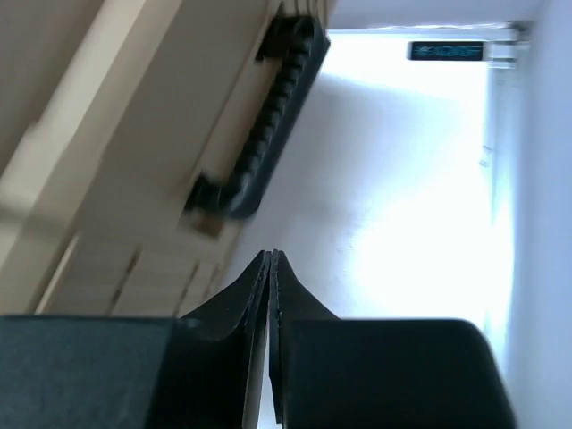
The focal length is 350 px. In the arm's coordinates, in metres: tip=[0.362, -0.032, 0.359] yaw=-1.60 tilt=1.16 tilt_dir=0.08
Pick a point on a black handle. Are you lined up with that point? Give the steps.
Black handle: at (295, 39)
Where the gripper would land if it went straight down: (339, 297)
Offset right in the picture ≈ 0.004 m
Offset up in the picture ≈ 0.138 m
Picture right, in the arm's axes = (cos(yaw), sin(yaw)) = (cos(-1.60), sin(-1.60)) = (-0.029, -1.000)
Picture up, in the arm's axes = (-sin(yaw), cos(yaw)) = (1.000, -0.029)
Move = offset right · picture right + offset up · picture up = 0.004 · (-0.029, -1.000) + 0.138 · (1.000, -0.029) = (0.138, -0.008) m
Target = tip + move = (0.362, -0.032) + (0.138, -0.008) = (0.500, -0.040) m
Distance to move = √(0.138² + (-0.008)²) = 0.138 m
Lined up (within 0.02 m)? 0.138 ≥ 0.02, so no
